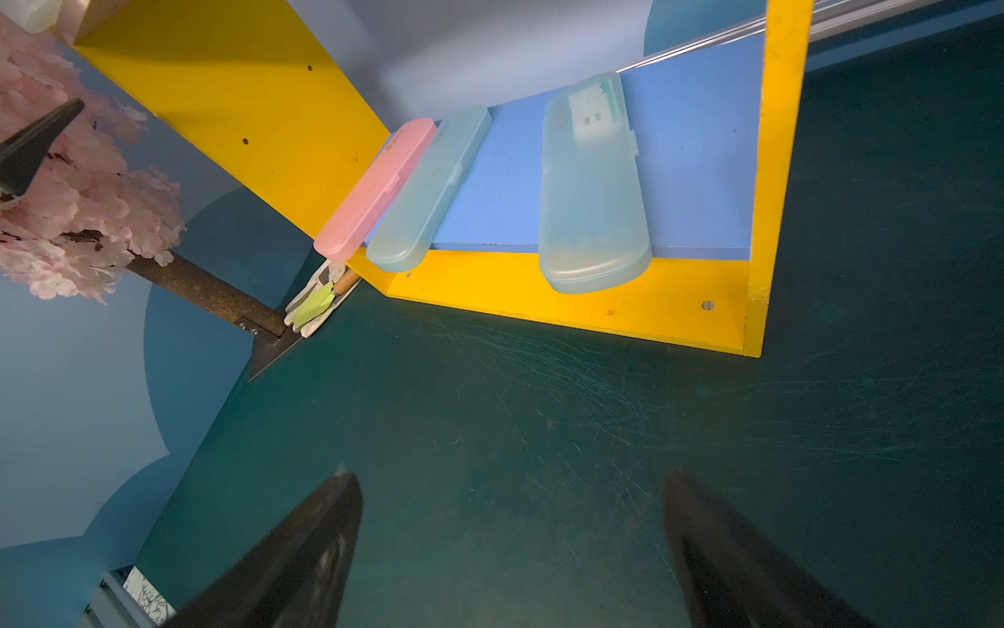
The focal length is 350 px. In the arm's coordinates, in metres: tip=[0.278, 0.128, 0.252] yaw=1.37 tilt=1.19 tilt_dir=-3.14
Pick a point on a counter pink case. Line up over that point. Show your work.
Counter pink case: pixel (364, 205)
Going straight down, the gripper lands at: (658, 561)
Error right in the picture ≈ -0.233 m
Error up in the picture ≈ 0.325 m
Picture right, in the arm's axes = (cos(yaw), sin(yaw)) = (cos(1.37), sin(1.37)) = (0.199, 0.980)
Picture up, in the arm's axes = (-sin(yaw), cos(yaw)) = (-0.980, 0.199)
Move = error right * picture right + error up * picture up = -0.233 * (0.199, 0.980) + 0.325 * (-0.980, 0.199) = (-0.365, -0.164) m
New position = tip + move = (0.278, 0.128) + (-0.365, -0.164) = (-0.087, -0.036) m
Length of the move = sqrt((-0.365)^2 + (-0.164)^2) = 0.400 m
Lined up before moving (within 0.02 m)? 0.400 >= 0.02, so no
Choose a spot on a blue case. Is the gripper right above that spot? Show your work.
Blue case: pixel (413, 219)
Going straight down, the gripper lands at: (658, 561)
Error right in the picture ≈ -0.147 m
Error up in the picture ≈ 0.262 m
Picture right, in the arm's axes = (cos(yaw), sin(yaw)) = (cos(1.37), sin(1.37)) = (0.199, 0.980)
Picture up, in the arm's axes = (-sin(yaw), cos(yaw)) = (-0.980, 0.199)
Move = error right * picture right + error up * picture up = -0.147 * (0.199, 0.980) + 0.262 * (-0.980, 0.199) = (-0.286, -0.092) m
New position = tip + move = (0.278, 0.128) + (-0.286, -0.092) = (-0.008, 0.036) m
Length of the move = sqrt((-0.286)^2 + (-0.092)^2) = 0.300 m
Lined up (within 0.02 m)? 0.300 >= 0.02, so no
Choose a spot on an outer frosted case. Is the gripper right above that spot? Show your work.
Outer frosted case: pixel (594, 227)
Going straight down, the gripper lands at: (658, 561)
Error right in the picture ≈ 0.024 m, after correcting for the viewing angle (in raw pixels, the point is left of the landing spot)
Error up in the picture ≈ 0.169 m
Picture right, in the arm's axes = (cos(yaw), sin(yaw)) = (cos(1.37), sin(1.37)) = (0.199, 0.980)
Picture up, in the arm's axes = (-sin(yaw), cos(yaw)) = (-0.980, 0.199)
Move = error right * picture right + error up * picture up = 0.024 * (0.199, 0.980) + 0.169 * (-0.980, 0.199) = (-0.161, 0.057) m
New position = tip + move = (0.278, 0.128) + (-0.161, 0.057) = (0.117, 0.185) m
Length of the move = sqrt((-0.161)^2 + 0.057^2) = 0.171 m
Lined up (within 0.02 m)? 0.171 >= 0.02, so no
